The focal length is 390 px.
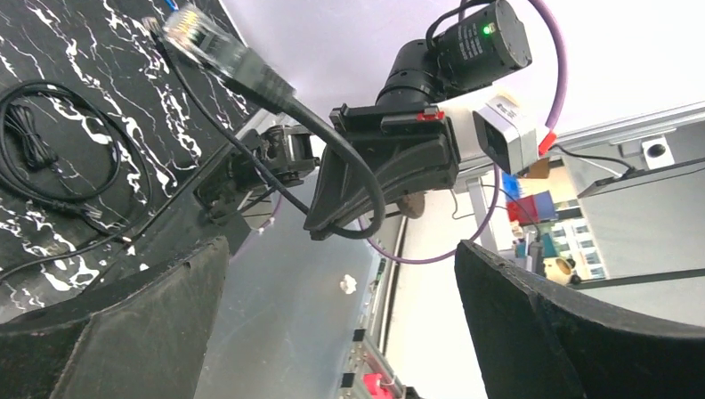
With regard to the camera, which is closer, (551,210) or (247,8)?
(247,8)

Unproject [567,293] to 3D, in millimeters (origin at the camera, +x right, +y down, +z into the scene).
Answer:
(51, 22, 92)

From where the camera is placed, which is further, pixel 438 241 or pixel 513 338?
pixel 438 241

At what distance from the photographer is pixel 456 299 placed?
2.827 m

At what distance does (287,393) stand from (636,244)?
10.207ft

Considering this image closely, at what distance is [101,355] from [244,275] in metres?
0.553

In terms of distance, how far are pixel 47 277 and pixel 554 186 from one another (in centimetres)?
372.8

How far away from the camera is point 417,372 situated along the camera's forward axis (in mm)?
2529

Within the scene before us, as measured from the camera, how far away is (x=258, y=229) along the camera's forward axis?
0.657 metres

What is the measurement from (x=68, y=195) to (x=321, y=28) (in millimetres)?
532

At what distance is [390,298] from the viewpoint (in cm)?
310.2

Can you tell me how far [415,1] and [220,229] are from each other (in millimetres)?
511

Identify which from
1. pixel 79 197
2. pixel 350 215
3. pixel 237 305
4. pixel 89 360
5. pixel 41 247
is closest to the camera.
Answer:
pixel 89 360

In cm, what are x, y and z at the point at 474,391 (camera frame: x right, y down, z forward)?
(72.1, 113.9, 228.4)

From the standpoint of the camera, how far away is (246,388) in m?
0.554

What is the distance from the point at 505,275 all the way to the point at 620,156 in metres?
0.769

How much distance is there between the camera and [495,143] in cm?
26.8

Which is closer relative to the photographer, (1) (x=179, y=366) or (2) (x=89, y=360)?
(2) (x=89, y=360)

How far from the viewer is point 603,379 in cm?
6.4

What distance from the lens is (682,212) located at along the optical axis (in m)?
2.855

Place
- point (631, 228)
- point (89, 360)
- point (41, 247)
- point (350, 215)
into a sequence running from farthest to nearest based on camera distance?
point (631, 228), point (41, 247), point (350, 215), point (89, 360)

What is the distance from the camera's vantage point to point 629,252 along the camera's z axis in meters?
2.818

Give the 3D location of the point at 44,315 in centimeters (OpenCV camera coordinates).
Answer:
(-6.0, 2.3, 7.3)
